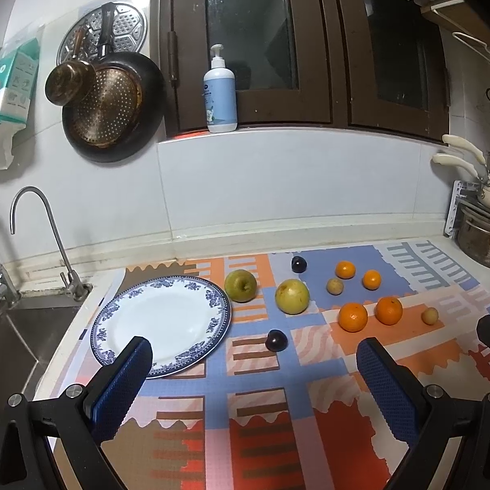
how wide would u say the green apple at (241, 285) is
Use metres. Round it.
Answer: 0.05m
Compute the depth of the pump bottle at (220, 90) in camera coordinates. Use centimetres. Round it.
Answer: 37cm
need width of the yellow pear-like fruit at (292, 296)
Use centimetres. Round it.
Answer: 5cm
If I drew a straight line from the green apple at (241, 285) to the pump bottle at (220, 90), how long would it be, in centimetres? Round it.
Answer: 35cm
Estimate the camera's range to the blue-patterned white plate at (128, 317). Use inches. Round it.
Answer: 14in
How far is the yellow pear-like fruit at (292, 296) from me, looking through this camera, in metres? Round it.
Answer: 0.33m
